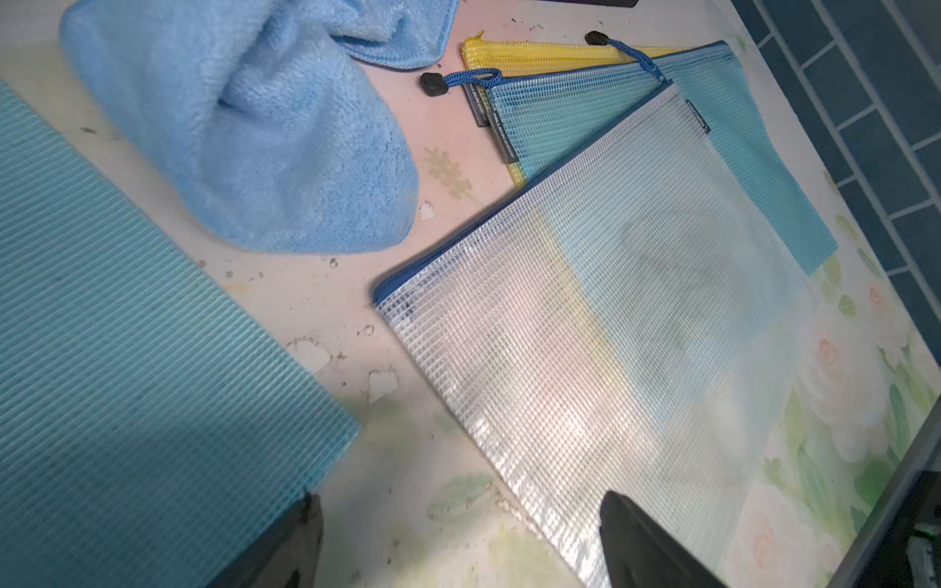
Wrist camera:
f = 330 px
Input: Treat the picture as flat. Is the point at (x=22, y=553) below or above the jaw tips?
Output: below
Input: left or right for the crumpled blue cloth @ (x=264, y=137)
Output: left
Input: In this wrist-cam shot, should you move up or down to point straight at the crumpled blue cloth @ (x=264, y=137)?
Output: up
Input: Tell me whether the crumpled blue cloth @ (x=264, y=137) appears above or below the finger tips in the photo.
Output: above
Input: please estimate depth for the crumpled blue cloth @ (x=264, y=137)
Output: 14.2cm
